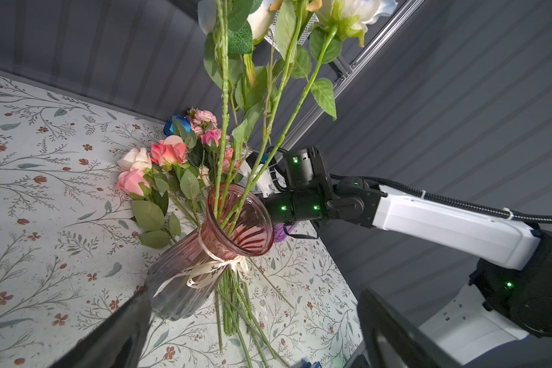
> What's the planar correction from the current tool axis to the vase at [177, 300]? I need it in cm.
The in-plane displacement from the gripper axis to the vase at [177, 300] amounts to 10.3 cm left and 18.2 cm down.
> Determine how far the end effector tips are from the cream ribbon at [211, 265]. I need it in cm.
Distance is 17.6 cm.
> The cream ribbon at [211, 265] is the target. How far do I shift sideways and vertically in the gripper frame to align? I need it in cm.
Move the gripper 5.0 cm left and 11.3 cm down.
